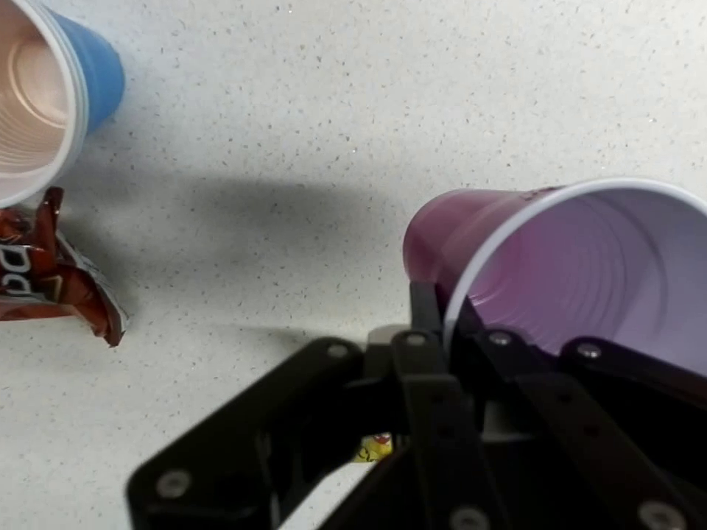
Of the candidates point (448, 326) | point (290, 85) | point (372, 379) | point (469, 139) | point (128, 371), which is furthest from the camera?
point (128, 371)

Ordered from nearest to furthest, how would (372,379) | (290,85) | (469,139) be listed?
(372,379) → (290,85) → (469,139)

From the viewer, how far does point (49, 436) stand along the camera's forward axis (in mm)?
413

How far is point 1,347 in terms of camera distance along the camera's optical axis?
0.381m

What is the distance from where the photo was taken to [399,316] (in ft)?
1.337

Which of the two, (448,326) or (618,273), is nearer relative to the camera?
(448,326)

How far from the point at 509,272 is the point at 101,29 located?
0.271m

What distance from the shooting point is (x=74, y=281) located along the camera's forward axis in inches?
11.31

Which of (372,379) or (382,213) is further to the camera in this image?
(382,213)

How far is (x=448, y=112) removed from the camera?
14.00 inches

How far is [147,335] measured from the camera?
39.0 cm

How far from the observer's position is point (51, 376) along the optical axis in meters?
0.394

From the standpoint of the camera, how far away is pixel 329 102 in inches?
13.57

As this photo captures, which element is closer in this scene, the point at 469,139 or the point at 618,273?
the point at 618,273

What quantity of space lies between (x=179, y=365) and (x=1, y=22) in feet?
0.804

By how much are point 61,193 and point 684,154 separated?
40.1 cm

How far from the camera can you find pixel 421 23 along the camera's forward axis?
0.334 metres

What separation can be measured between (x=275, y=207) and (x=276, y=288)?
2.38 inches

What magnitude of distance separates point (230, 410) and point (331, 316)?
0.300 m

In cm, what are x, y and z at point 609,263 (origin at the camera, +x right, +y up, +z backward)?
(9.9, 0.1, -21.4)

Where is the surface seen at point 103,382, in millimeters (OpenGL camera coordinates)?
(-189, -89, -401)

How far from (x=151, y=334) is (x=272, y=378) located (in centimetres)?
30.8

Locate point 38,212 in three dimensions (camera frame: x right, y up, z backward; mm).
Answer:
(-166, 28, -280)
